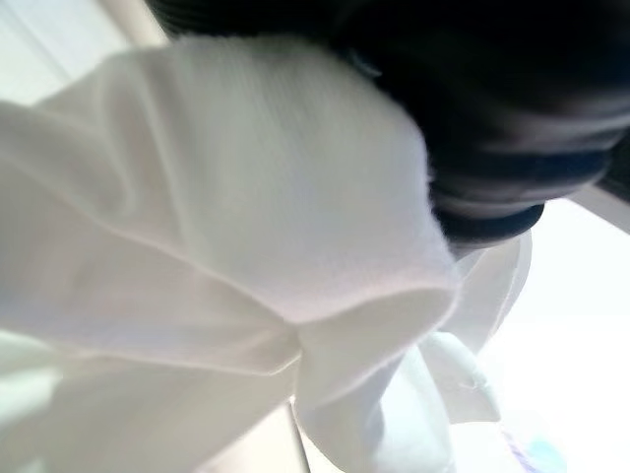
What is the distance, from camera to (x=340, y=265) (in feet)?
0.188

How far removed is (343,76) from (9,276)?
81 mm

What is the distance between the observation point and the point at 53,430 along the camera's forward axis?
0.485 feet

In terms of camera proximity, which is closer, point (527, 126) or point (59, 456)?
point (527, 126)

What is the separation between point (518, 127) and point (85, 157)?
0.078 meters

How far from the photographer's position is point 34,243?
68 mm

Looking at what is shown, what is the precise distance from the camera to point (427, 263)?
0.057 m

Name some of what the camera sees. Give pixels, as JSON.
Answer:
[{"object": "white cloth", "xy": [226, 286]}]

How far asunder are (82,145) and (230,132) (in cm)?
3.3

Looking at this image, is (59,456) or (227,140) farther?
(59,456)

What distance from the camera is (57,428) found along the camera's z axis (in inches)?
5.81

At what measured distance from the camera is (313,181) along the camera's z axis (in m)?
0.052

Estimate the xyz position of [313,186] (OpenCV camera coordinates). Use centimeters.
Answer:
(-0.2, -1.2, 5.2)

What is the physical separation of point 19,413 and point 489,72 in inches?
8.74

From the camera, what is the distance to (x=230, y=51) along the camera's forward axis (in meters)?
0.048

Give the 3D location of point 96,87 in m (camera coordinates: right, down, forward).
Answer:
(-0.040, -0.030, 0.054)

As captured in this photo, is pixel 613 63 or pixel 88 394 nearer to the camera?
pixel 613 63

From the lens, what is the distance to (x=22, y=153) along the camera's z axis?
0.193ft
